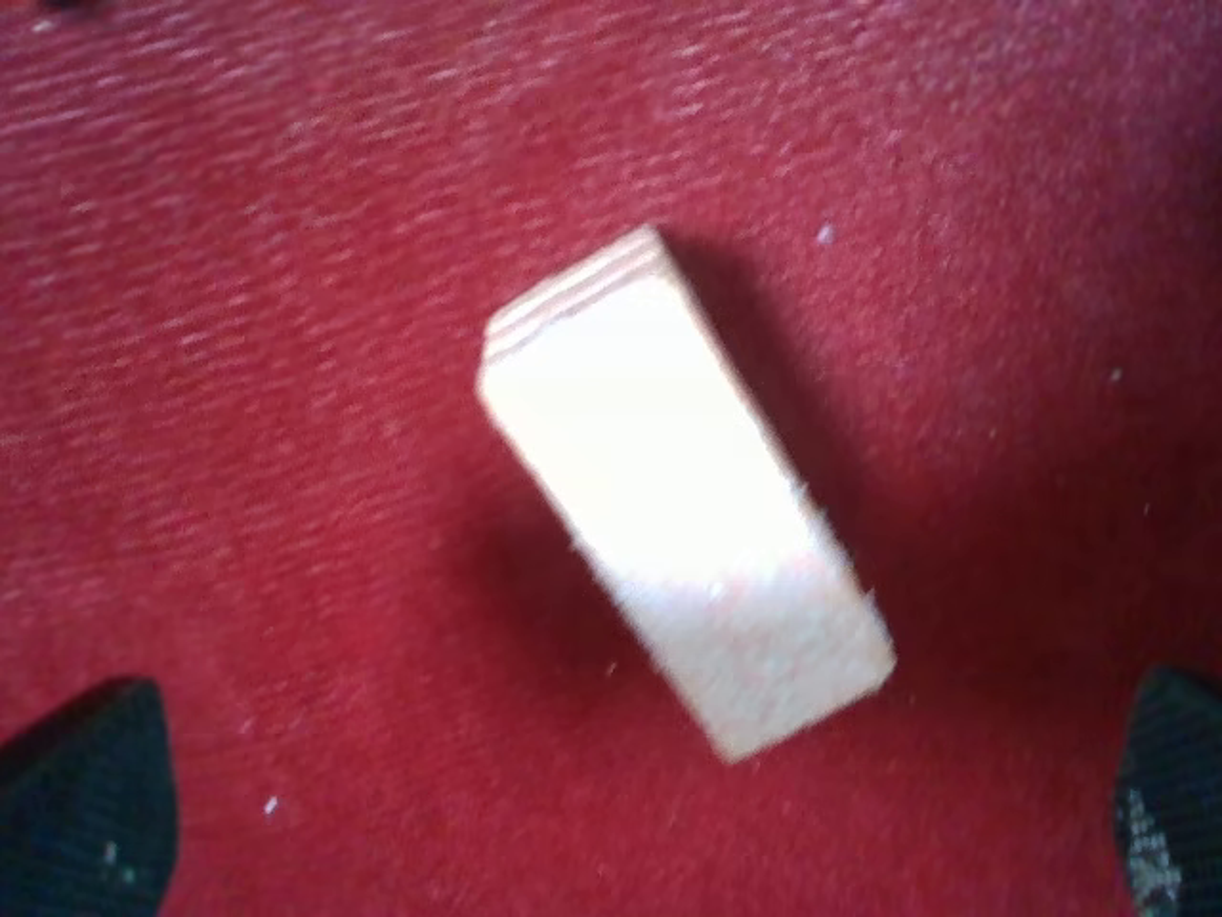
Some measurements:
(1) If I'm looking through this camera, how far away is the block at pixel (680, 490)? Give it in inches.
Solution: Roughly 5.6 inches
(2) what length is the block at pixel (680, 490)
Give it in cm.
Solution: Roughly 7.0 centimeters
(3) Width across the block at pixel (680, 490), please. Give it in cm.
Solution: Roughly 2.8 centimeters
